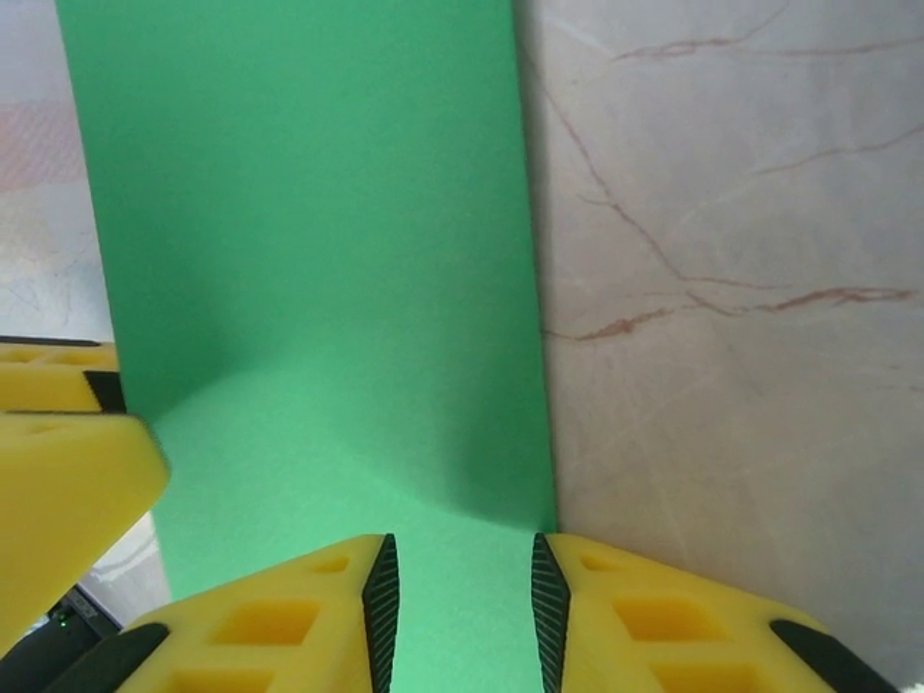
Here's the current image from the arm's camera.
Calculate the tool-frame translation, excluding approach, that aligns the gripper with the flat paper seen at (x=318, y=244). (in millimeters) 24 millimeters left, 47 millimeters up
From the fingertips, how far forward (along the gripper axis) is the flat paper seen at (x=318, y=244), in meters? 0.023 meters
